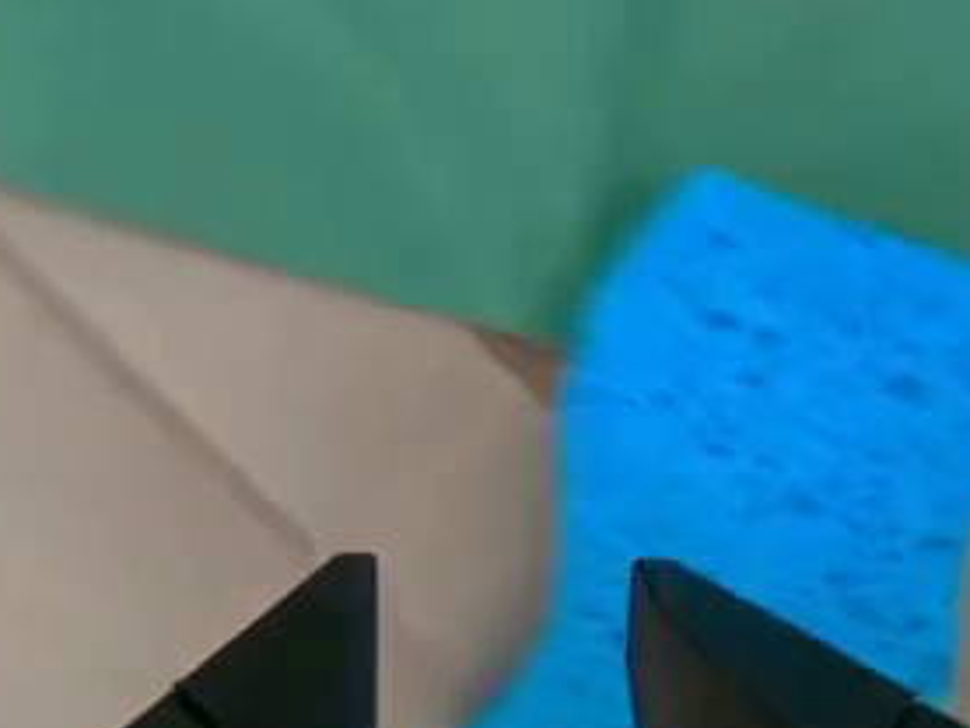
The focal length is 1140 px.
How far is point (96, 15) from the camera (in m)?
0.179
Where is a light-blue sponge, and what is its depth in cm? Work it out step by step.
Position in the image: (768, 488)
Edge pixels: (561, 473), (956, 626)
Apparent size = sqrt((956 - 561)^2 + (626 - 473)^2) = 424 px
Physical size ≈ 6.2 cm
Distance from the camera = focal length * physical size / apparent size = 1140 * 6.2 / 424 = 16.7 cm
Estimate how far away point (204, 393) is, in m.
0.189
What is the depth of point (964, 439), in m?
0.160
